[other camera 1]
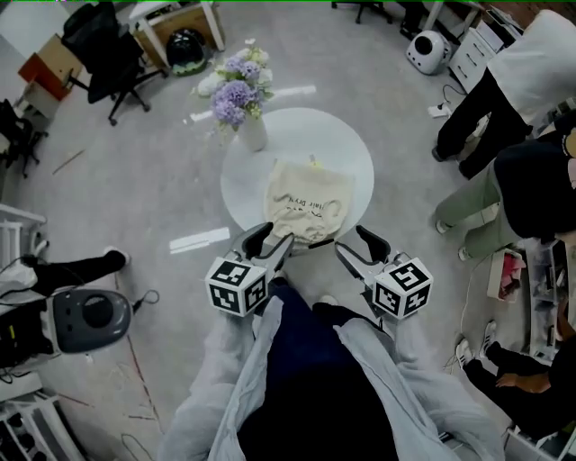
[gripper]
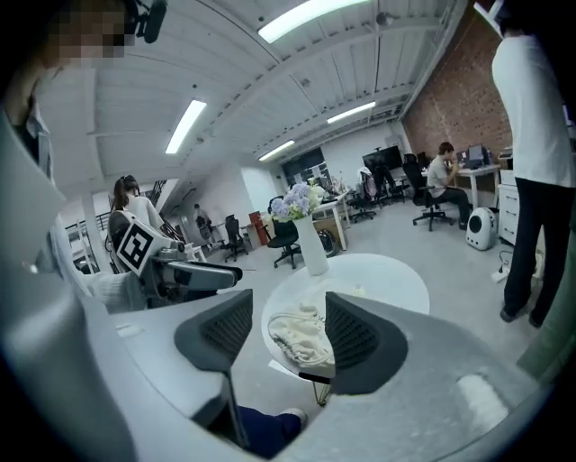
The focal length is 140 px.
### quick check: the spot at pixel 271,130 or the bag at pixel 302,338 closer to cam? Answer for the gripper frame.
the bag at pixel 302,338

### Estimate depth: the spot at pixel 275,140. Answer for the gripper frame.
approx. 11.9 ft

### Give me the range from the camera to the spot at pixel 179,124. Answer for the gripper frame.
approx. 4.1 ft

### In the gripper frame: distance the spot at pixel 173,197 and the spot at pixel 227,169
approx. 8.5 ft

